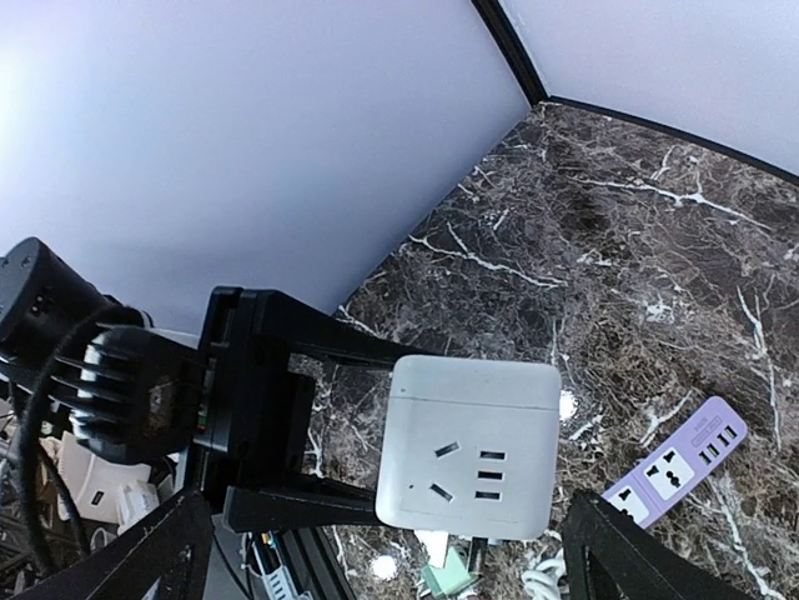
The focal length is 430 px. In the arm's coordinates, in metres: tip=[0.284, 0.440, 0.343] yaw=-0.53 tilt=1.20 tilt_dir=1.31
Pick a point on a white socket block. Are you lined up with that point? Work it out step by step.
White socket block: pixel (470, 444)
Going straight down, the gripper lands at: (454, 532)
Offset right in the picture ≈ 0.010 m
Offset up in the picture ≈ 0.025 m
Picture right, in the arm's axes = (cos(yaw), sin(yaw)) = (cos(-0.53), sin(-0.53)) = (0.863, -0.506)
Picture up, in the arm's axes = (-sin(yaw), cos(yaw)) = (0.506, 0.863)
Move = offset right × picture right + offset up × picture up = 0.010 × (0.863, -0.506) + 0.025 × (0.506, 0.863) = (0.021, 0.017) m
Goal = tip + move = (0.284, 0.440) + (0.021, 0.017) = (0.305, 0.457) m
Distance to move = √(0.021² + 0.017²) = 0.027 m
Lined up (within 0.02 m)? 0.027 ≥ 0.02, so no
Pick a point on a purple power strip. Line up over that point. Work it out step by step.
Purple power strip: pixel (714, 430)
Going straight down, the gripper lands at: (454, 532)
Offset right in the picture ≈ 0.124 m
Offset up in the picture ≈ 0.069 m
Picture right, in the arm's axes = (cos(yaw), sin(yaw)) = (cos(-0.53), sin(-0.53)) = (0.863, -0.506)
Picture up, in the arm's axes = (-sin(yaw), cos(yaw)) = (0.506, 0.863)
Move = offset right × picture right + offset up × picture up = 0.124 × (0.863, -0.506) + 0.069 × (0.506, 0.863) = (0.142, -0.003) m
Goal = tip + move = (0.284, 0.440) + (0.142, -0.003) = (0.426, 0.437) m
Distance to move = √(0.142² + (-0.003)²) = 0.142 m
Lined up already (within 0.02 m)? 0.142 ≥ 0.02, so no
